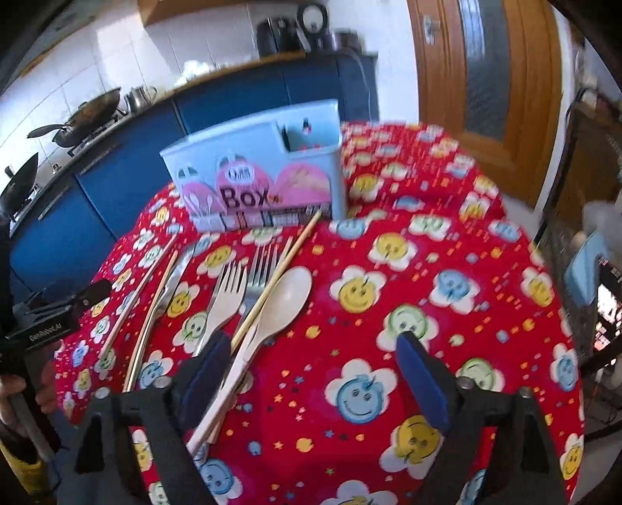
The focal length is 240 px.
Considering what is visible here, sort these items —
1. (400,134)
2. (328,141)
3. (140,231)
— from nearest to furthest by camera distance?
1. (328,141)
2. (140,231)
3. (400,134)

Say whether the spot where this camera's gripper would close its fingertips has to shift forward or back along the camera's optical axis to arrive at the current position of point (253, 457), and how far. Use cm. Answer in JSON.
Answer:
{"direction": "back", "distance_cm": 2.4}

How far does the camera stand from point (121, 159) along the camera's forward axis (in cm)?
48.4

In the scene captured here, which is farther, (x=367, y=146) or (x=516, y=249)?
(x=367, y=146)

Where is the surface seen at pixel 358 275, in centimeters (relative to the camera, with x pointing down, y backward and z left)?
(0.4, -17.8, -3.5)

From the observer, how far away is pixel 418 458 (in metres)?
0.088

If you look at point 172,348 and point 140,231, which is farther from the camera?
point 140,231

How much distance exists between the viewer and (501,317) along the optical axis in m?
0.128

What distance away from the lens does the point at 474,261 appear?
16.4 centimetres

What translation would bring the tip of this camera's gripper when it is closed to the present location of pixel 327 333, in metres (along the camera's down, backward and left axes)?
(0.006, -0.024, -0.009)

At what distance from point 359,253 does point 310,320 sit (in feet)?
0.231

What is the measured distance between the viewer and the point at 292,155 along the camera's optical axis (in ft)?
0.615

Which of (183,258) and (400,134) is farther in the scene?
(400,134)

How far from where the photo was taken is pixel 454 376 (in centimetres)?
6.9

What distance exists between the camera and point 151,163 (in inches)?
22.44

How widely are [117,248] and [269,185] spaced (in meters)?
0.296

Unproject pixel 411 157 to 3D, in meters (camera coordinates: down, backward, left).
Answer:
(-0.163, -0.295, -0.144)

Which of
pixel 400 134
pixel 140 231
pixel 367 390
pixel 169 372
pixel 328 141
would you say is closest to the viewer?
pixel 367 390

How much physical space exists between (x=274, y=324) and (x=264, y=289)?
3.9 cm

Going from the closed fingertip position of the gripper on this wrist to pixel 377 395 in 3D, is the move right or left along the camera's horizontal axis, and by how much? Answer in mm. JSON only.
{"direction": "right", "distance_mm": 36}

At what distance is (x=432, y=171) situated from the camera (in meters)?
0.262

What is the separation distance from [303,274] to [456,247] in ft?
0.432

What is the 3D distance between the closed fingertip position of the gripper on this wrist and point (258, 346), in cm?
4.1

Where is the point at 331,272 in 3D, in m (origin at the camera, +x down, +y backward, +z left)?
(0.002, -0.185, -0.016)

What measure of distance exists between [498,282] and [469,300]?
0.121 feet

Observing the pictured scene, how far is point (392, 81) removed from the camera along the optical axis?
1080 millimetres

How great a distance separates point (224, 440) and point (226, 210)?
0.213 meters
